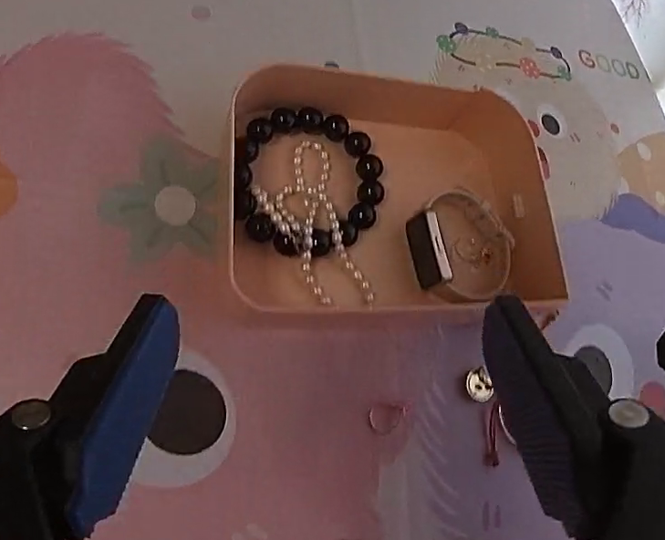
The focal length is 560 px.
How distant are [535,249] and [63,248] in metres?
0.25

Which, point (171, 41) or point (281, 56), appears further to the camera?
point (281, 56)

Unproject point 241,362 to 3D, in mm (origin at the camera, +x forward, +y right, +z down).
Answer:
(269, -44, 46)

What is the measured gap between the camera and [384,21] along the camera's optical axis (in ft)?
1.20

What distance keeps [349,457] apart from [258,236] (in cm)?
12.0

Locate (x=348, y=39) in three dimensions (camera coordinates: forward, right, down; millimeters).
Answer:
(350, 10, -152)

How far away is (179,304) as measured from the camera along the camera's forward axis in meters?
0.27

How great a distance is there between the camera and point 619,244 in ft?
1.24

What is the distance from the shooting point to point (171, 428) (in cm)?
24.8

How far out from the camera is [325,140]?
31.6cm

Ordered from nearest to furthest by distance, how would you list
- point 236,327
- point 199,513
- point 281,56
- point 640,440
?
point 640,440
point 199,513
point 236,327
point 281,56

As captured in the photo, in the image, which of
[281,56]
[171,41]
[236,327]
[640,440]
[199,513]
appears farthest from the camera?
[281,56]

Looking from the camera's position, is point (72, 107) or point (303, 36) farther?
point (303, 36)

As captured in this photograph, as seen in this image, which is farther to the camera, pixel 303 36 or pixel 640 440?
pixel 303 36

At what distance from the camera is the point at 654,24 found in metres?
0.44

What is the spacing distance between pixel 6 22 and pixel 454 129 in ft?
0.96

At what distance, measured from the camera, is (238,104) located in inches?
10.59

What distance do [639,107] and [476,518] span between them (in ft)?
1.25

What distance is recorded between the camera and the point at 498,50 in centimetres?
39.6

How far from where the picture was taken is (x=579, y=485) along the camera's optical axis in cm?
7.2

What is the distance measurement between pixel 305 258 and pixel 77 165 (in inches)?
5.03

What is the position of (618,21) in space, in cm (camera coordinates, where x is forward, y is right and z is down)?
(48.1, 29.9, -24.1)

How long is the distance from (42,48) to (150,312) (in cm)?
25.1
